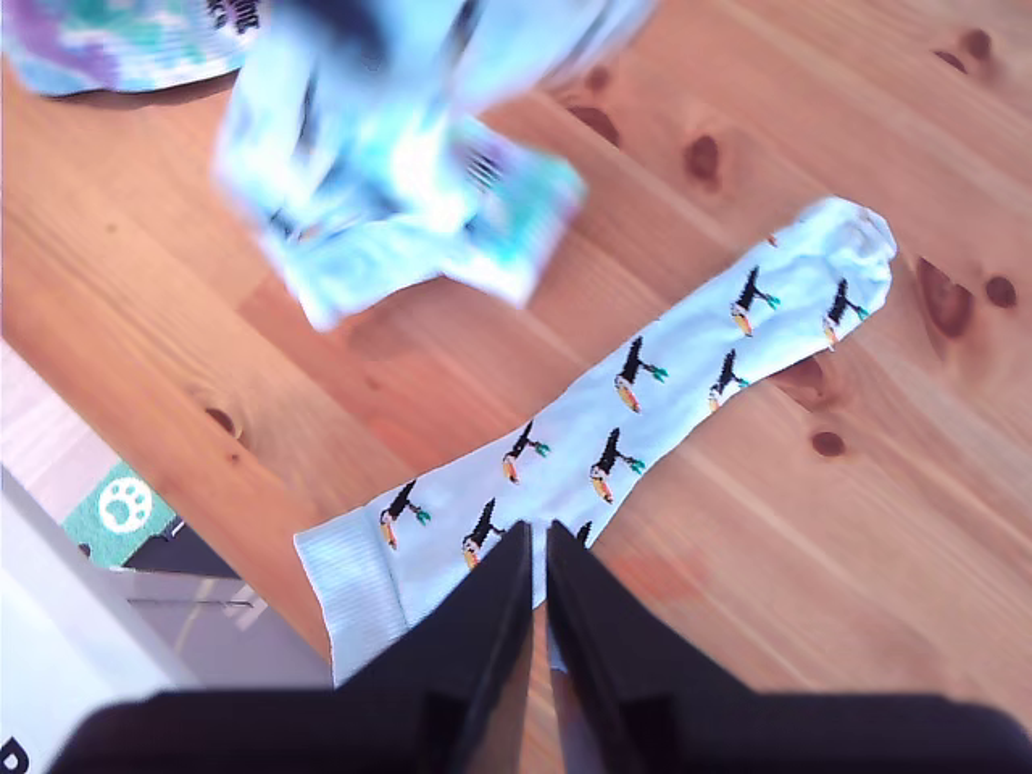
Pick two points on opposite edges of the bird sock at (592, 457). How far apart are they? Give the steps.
Physical size: about 29.2 cm
Opposite edges: (327, 627), (889, 267)
Size in the image = sqrt((889 - 327)^2 + (627 - 267)^2) = 667 px
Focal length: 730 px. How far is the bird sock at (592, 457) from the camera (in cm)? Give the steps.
Depth = focal length * physical size / size in the image = 730 * 29.2 / 667 = 32.0 cm
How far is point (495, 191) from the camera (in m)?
0.32
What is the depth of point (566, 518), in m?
0.31
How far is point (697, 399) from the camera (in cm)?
31.7
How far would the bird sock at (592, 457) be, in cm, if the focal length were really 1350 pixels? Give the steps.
Depth = focal length * physical size / size in the image = 1350 * 29.2 / 667 = 59.1 cm
